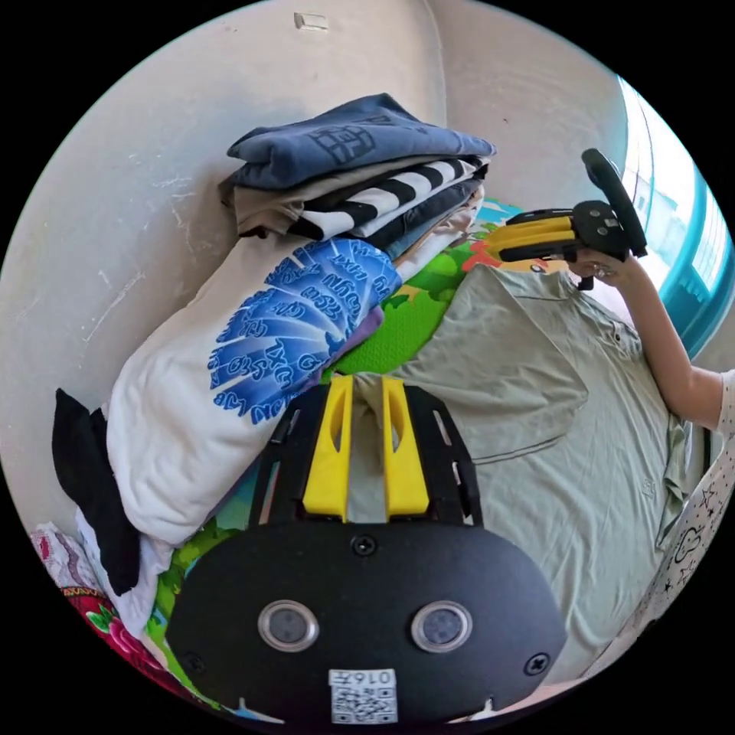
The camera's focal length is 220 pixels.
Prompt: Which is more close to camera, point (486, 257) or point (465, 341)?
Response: point (465, 341)

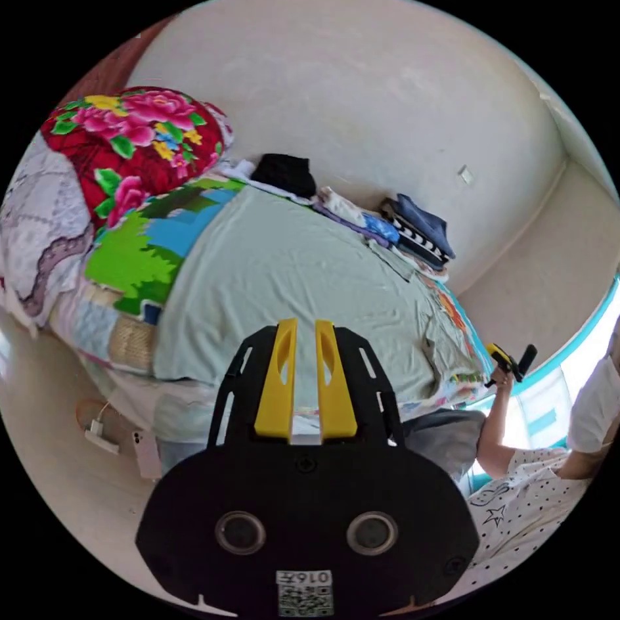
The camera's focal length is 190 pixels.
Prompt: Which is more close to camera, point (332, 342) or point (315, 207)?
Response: point (332, 342)

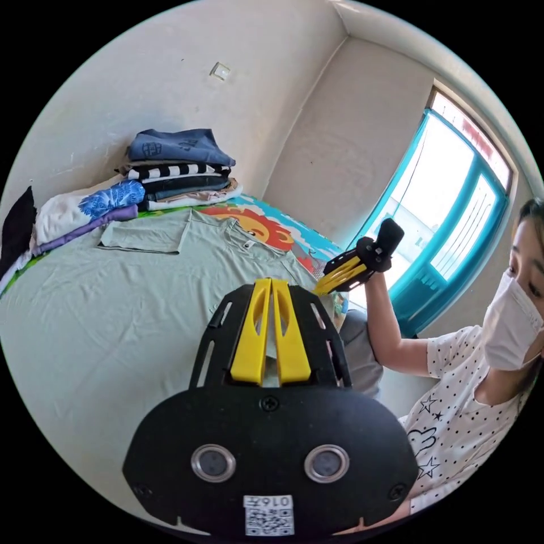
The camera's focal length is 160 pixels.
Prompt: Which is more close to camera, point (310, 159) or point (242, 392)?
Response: point (242, 392)

